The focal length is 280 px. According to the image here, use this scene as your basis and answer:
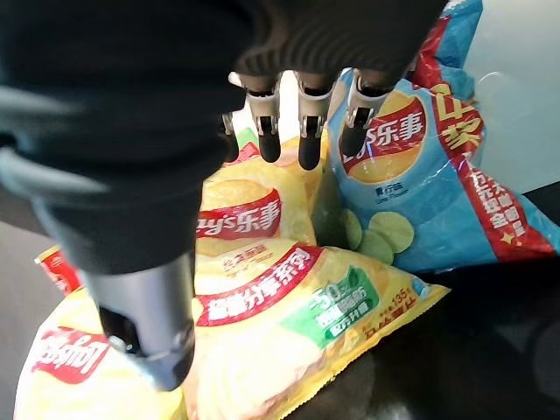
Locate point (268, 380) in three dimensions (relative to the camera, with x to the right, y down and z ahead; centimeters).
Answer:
(0.1, 8.6, 15.3)

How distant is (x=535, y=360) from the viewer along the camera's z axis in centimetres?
14.7

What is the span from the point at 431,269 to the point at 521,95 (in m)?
0.15

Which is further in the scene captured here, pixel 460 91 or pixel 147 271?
pixel 460 91

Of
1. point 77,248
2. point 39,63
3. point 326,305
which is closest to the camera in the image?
point 39,63

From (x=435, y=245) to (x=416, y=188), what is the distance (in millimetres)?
43

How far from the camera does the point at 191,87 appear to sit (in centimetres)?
5.1

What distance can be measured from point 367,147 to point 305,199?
63 mm

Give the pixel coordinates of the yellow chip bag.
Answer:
(271,306)

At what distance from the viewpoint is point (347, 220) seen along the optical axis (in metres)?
0.24

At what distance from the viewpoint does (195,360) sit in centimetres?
15.9

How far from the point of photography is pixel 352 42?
0.07m

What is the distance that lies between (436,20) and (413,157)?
0.462 feet

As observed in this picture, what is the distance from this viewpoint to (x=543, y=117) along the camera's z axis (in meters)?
0.20

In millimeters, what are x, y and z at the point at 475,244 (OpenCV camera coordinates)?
(141, 14, 187)

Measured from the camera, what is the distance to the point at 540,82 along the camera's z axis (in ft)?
0.64

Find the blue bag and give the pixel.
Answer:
(411, 193)

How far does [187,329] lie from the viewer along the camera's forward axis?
86 mm

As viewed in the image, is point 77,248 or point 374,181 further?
point 374,181
